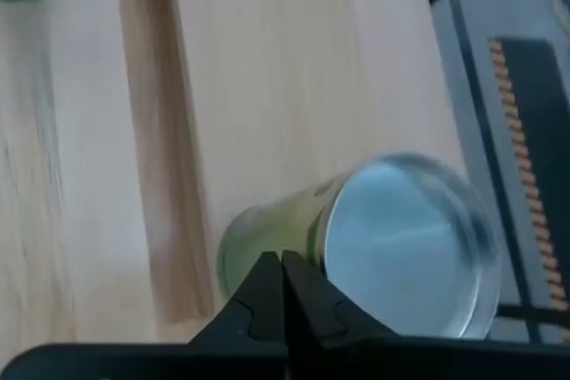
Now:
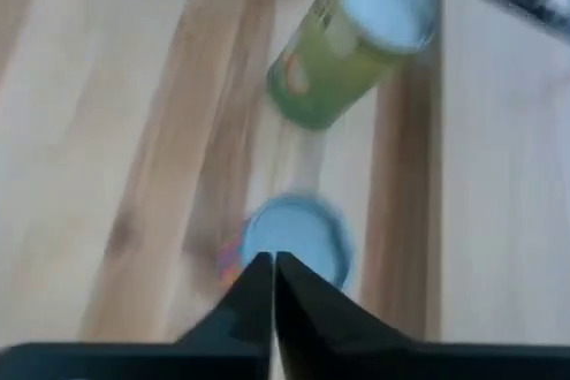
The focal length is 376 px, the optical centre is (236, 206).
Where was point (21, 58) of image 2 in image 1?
out of view
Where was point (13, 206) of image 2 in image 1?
out of view
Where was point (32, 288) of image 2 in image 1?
out of view
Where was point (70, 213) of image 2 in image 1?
out of view
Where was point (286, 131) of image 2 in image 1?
out of view
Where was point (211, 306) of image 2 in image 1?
out of view
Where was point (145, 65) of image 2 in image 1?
out of view
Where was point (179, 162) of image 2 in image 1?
out of view
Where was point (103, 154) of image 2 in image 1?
out of view
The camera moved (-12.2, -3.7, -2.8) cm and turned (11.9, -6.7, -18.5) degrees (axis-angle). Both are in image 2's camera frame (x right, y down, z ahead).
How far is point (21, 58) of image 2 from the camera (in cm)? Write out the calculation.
Same point in image 1: out of view, so can't triangulate
Depth ~ 22.4 cm
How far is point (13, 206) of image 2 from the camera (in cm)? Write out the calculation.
Same point in image 1: out of view, so can't triangulate
Depth ~ 20.3 cm
